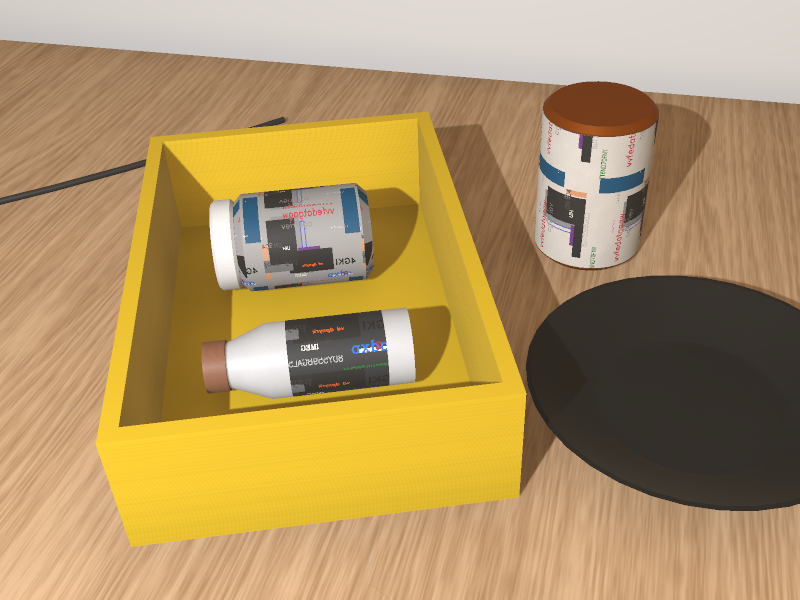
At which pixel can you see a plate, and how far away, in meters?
(676,389), 0.532 meters

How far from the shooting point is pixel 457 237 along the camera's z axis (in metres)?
0.54

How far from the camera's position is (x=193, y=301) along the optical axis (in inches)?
24.28

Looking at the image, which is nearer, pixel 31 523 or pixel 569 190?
pixel 31 523

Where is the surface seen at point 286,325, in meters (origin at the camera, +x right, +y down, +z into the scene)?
(-0.065, 0.015, 0.523)

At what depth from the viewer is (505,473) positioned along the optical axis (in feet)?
1.53

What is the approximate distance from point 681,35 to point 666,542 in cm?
51.7

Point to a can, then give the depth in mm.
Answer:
[594, 173], 582 mm

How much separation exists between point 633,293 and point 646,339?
0.104ft

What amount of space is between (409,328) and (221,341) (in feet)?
0.36

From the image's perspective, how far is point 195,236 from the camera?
0.68 metres

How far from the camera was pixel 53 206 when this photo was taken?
2.381 ft

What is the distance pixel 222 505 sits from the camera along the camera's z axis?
45.3 cm

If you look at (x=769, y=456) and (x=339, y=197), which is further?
(x=339, y=197)

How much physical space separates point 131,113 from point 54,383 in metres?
0.37

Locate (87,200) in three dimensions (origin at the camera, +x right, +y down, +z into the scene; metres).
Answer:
(-0.250, -0.079, 0.731)

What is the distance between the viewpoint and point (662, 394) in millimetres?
529

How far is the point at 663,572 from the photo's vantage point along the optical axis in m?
0.44

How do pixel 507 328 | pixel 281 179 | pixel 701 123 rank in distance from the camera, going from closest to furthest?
pixel 507 328
pixel 281 179
pixel 701 123
